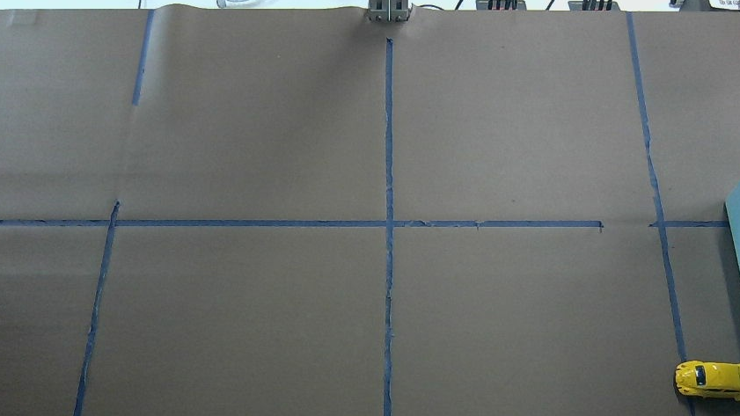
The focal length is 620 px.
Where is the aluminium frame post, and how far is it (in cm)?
(388, 1), 99.2 cm
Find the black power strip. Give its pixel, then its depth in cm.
(599, 1), 113.1 cm
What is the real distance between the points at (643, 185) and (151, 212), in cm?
73.2
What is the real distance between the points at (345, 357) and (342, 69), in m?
0.479
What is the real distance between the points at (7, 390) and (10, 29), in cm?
62.0
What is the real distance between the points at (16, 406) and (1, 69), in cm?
55.9
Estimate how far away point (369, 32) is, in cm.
102.3
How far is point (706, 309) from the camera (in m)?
0.857
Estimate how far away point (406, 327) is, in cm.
84.3
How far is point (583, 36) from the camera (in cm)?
102.4
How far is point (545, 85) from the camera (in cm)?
98.8
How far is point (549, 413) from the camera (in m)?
0.799
